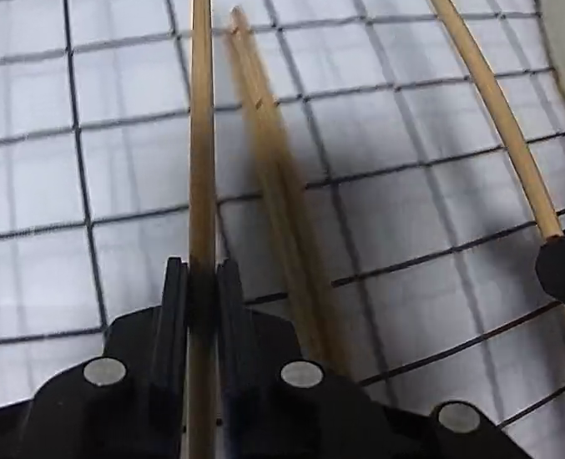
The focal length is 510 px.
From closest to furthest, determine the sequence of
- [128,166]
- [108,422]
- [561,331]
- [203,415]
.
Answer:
1. [108,422]
2. [203,415]
3. [128,166]
4. [561,331]

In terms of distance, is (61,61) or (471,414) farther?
(61,61)

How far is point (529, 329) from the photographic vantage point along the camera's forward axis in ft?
0.673

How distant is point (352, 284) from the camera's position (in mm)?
193

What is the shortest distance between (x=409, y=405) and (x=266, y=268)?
3.00 inches

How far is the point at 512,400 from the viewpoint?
193 mm

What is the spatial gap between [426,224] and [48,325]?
0.494ft

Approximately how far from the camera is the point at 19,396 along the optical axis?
15.2 cm

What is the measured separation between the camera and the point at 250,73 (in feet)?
0.681

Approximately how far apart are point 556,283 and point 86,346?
150 mm

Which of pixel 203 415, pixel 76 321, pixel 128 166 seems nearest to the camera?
pixel 203 415

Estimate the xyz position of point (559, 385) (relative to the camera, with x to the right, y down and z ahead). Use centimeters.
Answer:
(12.7, 7.4, 20.1)

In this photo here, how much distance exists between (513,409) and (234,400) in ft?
0.532

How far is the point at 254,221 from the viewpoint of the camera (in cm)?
19.0

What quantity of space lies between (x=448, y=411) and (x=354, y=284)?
11.5cm

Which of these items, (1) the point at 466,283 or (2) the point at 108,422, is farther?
(1) the point at 466,283

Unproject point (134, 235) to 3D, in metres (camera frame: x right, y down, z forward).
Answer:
(-0.053, 0.003, 0.178)

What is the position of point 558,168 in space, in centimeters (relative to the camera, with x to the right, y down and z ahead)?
(14.4, -2.6, 23.7)

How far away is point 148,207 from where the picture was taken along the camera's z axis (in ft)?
0.599

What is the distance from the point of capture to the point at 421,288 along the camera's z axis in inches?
7.83

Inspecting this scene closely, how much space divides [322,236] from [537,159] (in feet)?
0.410

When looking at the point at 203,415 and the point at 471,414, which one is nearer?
the point at 471,414

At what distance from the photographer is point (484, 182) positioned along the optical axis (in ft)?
0.728
